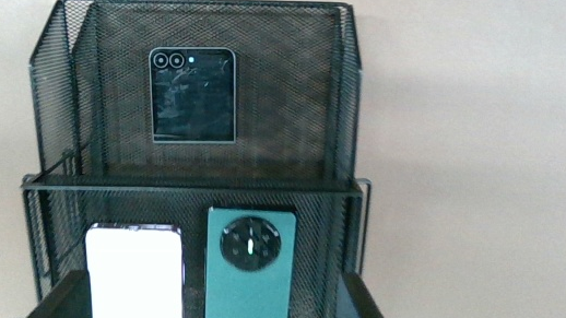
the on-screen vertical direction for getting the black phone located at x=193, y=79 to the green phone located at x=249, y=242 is down
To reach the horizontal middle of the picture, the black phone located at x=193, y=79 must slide right.
